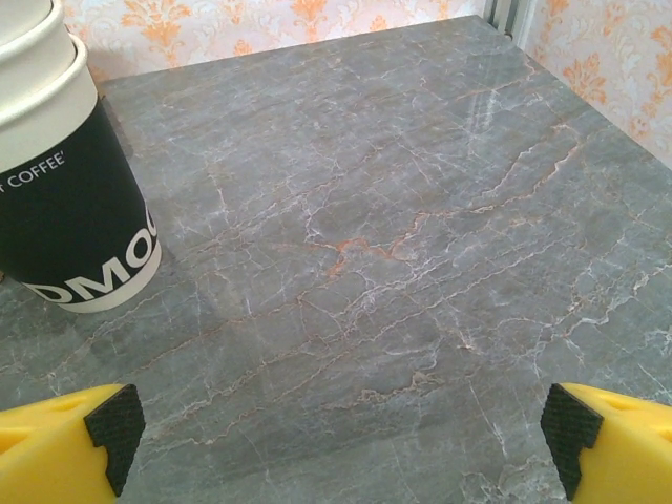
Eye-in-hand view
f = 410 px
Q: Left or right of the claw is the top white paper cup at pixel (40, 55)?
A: Left
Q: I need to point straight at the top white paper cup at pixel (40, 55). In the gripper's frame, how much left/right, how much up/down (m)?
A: 0.097 meters left / 0.071 meters up
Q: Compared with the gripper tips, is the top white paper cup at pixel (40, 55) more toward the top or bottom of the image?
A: Top
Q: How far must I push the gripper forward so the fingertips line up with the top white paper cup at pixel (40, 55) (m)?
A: 0.076 meters
